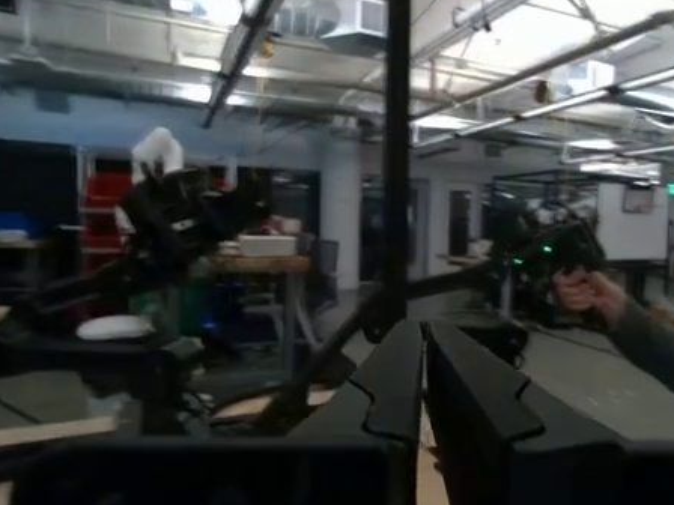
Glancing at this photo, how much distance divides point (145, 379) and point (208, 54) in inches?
171.88

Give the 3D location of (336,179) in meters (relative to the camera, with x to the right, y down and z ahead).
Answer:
(0.006, -0.821, 5.536)

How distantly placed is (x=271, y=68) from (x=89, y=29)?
1.528 meters

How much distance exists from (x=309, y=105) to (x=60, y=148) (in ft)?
7.942

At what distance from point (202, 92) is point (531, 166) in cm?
361.9

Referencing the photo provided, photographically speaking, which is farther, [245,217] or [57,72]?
[57,72]

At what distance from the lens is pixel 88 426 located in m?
0.810

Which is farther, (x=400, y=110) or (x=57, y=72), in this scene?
(x=57, y=72)

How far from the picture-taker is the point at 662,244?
14.996ft

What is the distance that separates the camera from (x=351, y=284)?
5524 millimetres

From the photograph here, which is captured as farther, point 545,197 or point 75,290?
point 545,197

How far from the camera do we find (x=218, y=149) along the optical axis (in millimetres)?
5330

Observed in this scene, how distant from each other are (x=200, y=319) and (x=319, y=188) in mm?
2387

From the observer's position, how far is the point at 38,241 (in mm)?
4304

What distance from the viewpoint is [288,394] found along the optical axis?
0.803 metres

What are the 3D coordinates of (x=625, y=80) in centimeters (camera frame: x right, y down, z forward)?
(262.2, -157.3, 419.3)

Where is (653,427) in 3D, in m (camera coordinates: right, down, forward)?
(1.808, 1.002, 2.585)

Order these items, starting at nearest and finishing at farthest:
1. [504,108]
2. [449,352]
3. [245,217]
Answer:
[449,352] → [245,217] → [504,108]

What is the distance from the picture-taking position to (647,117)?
203.88 inches

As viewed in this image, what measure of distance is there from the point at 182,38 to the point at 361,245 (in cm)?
268.0

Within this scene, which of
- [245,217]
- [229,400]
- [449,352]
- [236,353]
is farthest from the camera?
[236,353]

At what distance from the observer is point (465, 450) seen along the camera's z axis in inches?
2.89

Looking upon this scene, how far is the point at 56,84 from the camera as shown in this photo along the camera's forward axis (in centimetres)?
478.2
